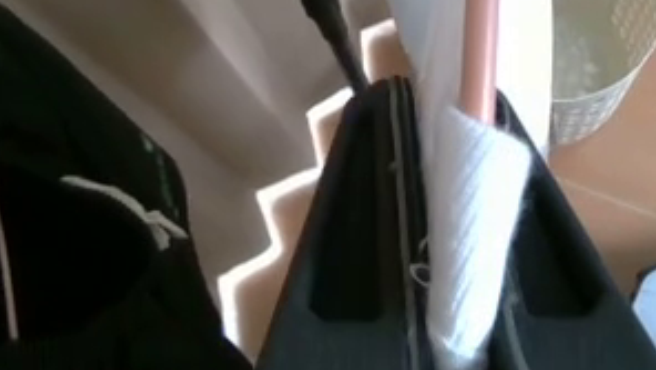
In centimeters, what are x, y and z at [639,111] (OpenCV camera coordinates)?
(61.6, -14.4, 136.0)

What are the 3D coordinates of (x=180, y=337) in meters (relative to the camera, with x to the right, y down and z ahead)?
(-0.094, 0.098, 0.475)

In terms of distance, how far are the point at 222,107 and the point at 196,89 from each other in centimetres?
9.6

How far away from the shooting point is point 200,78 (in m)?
1.04

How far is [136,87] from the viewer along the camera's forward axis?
0.93 meters

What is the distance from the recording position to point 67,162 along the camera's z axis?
498 millimetres

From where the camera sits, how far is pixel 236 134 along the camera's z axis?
121.3cm

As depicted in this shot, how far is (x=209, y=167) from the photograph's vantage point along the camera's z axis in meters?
1.20

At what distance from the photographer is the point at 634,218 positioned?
1.30m

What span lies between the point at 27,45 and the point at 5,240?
0.16m

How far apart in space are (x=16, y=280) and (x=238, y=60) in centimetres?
70.2

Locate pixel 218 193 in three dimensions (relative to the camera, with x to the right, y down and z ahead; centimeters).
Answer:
(-18.7, 1.3, 126.4)

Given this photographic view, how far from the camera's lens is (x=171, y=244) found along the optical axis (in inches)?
24.14

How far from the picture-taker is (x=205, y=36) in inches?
38.99

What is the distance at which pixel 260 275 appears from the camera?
1.44 m
